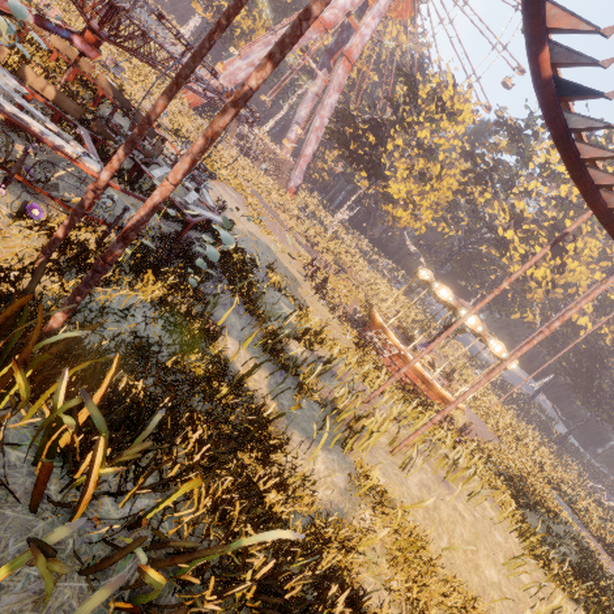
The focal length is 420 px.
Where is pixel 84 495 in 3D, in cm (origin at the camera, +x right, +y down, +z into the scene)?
(-146, 124, 267)

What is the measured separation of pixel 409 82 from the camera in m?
39.3

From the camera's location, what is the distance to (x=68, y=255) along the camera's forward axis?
7.67 meters

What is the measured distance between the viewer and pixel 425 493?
11411 mm

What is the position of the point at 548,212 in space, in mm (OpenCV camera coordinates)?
(44349, -17292, 78711)

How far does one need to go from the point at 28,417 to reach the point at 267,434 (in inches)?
229

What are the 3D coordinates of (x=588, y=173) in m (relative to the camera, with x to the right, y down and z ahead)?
(6.72, -3.18, 10.27)

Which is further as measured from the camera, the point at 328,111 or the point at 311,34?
the point at 328,111

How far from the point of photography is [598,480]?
58.2m

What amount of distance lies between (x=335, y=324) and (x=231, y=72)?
111ft

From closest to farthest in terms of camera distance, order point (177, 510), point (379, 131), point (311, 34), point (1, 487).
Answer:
point (1, 487)
point (177, 510)
point (379, 131)
point (311, 34)

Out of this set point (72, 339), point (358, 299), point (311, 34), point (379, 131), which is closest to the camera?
point (72, 339)

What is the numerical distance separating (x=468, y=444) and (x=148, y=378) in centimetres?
2041

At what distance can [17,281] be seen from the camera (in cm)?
629

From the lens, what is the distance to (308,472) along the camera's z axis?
886 cm

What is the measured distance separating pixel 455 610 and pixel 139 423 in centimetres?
857

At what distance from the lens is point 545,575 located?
13775mm

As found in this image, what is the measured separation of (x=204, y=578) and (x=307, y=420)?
7177 millimetres

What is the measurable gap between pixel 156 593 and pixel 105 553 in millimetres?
623

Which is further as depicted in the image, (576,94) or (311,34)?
(311,34)

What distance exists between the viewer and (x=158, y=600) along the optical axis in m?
3.06

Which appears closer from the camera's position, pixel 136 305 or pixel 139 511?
pixel 139 511

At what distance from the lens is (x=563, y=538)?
60.1 ft
